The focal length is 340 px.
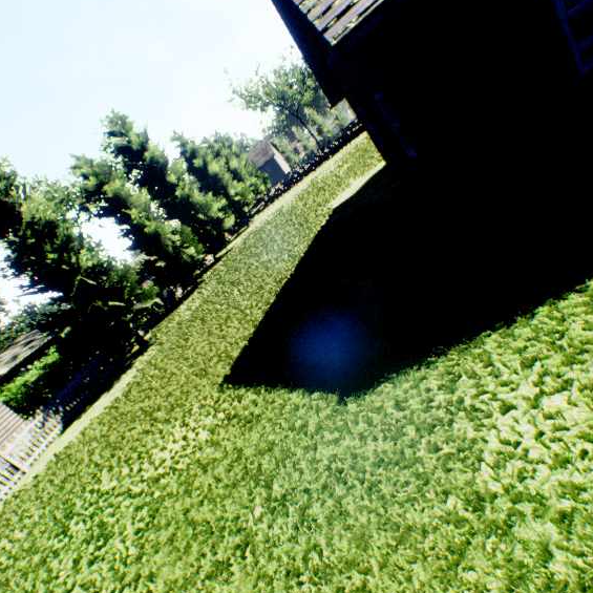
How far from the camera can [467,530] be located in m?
2.28

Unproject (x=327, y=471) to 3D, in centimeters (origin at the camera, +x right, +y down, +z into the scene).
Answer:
(31, 174, 340)

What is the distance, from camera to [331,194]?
17127 mm

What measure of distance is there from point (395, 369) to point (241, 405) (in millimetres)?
2745

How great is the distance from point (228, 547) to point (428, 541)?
2.10m

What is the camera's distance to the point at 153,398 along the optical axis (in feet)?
29.3

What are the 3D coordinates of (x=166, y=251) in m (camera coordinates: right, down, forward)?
(-8.45, -2.96, 21.80)

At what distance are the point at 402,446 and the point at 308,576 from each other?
4.16 ft

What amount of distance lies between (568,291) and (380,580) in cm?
302

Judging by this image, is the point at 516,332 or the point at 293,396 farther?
the point at 293,396

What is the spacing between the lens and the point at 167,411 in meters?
7.51

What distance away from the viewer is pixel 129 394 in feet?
36.1

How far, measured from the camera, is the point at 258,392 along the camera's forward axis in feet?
18.1

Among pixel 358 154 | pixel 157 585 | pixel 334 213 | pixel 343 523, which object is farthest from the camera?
pixel 358 154

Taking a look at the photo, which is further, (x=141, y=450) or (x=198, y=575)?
(x=141, y=450)

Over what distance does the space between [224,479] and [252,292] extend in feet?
24.0

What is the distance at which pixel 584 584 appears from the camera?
178cm

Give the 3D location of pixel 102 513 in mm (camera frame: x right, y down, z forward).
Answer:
(-3269, 3649, 5787)

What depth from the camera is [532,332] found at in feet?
10.4

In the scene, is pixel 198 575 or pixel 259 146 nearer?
pixel 198 575

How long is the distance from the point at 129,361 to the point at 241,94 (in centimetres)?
6376

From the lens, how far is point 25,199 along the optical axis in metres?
15.2

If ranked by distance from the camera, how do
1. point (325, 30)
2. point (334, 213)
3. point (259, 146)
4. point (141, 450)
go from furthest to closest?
point (259, 146), point (334, 213), point (141, 450), point (325, 30)
